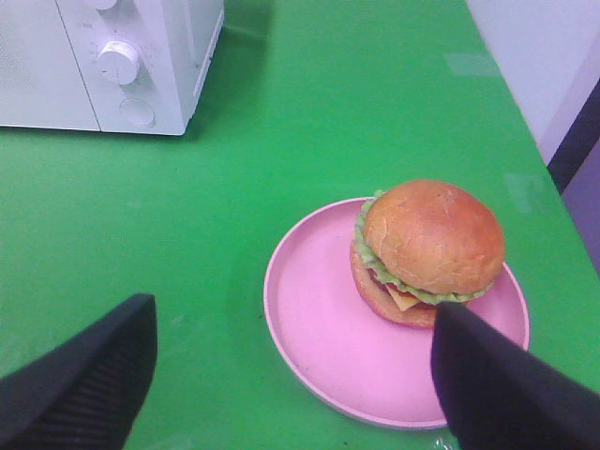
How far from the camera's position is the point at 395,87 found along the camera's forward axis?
60.6 cm

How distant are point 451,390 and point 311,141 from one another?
44.2 cm

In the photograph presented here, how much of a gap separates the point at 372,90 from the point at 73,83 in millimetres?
345

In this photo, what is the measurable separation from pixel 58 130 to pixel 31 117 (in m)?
0.03

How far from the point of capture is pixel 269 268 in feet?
1.27

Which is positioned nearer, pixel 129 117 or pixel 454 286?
pixel 454 286

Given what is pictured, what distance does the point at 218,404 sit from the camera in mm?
342

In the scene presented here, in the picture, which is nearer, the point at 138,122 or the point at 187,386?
the point at 187,386

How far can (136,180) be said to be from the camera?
0.48 m

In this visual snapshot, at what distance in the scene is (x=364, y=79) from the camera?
0.62 meters

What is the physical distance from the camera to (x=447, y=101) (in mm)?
591

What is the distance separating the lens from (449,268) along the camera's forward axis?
1.074 feet

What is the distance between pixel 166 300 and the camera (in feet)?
1.29

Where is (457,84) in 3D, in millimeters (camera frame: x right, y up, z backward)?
(205, 161, -615)

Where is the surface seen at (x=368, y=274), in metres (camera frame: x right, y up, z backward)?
(0.055, -0.053, -0.375)

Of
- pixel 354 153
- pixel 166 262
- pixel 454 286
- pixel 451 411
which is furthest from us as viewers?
pixel 354 153

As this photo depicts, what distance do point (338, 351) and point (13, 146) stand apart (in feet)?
1.35

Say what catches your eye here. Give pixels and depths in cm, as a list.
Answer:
- flat pink round plate (323, 328): 37.6 cm
